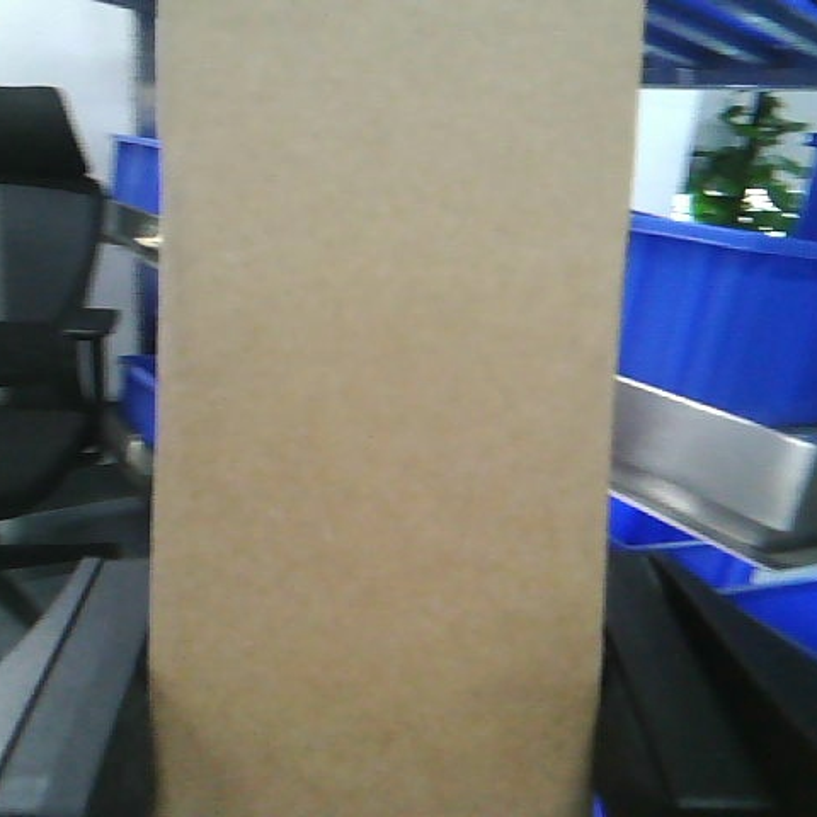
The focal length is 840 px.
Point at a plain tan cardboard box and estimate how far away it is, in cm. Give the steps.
Position in the image: (388, 411)
Edges: (160, 404), (609, 411)
Size in the image = √((609 - 160)² + (411 - 404)²) = 449 px
Real size ≈ 4.7 cm
Distance from the camera = focal length × real size / size in the image = 840 × 4.7 / 449 = 8.8 cm
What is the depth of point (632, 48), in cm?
8.6
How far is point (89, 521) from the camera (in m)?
2.431
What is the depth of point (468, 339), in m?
0.087
